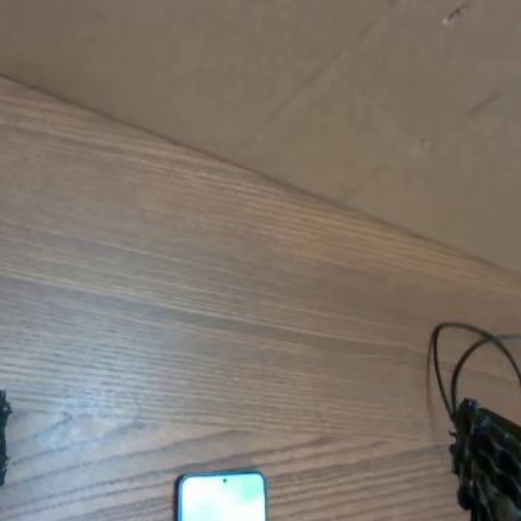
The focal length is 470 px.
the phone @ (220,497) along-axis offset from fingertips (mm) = 167
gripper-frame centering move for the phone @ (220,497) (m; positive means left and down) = 0.011, 0.241
